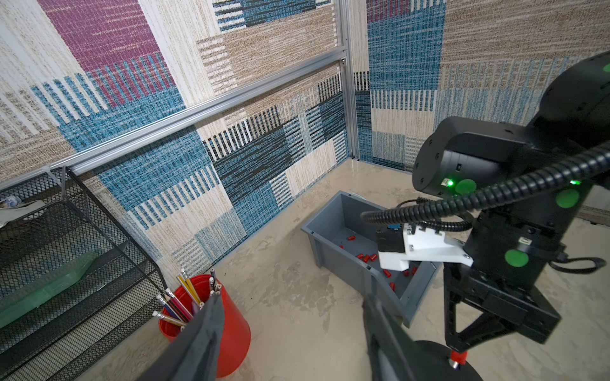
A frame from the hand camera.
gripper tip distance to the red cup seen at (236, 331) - 36.5 cm.
